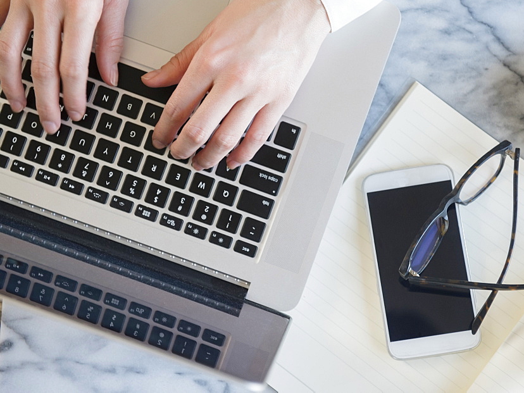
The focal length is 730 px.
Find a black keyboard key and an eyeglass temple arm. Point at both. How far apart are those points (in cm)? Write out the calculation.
Black keyboard key: pixel (261, 180), depth ≈ 48.7 cm
Eyeglass temple arm: pixel (502, 286), depth ≈ 52.0 cm
Difference across the image ≈ 18.6 cm
Depth difference = 52.0 − 48.7 = 3.3 cm
Total distance = √(difference across the image² + depth difference²) = √(18.6² + 3.3²) = 18.9 cm
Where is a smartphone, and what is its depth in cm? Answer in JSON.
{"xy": [391, 246], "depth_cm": 55.0}
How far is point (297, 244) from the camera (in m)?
0.493
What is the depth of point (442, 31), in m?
0.565
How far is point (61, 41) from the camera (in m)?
0.474
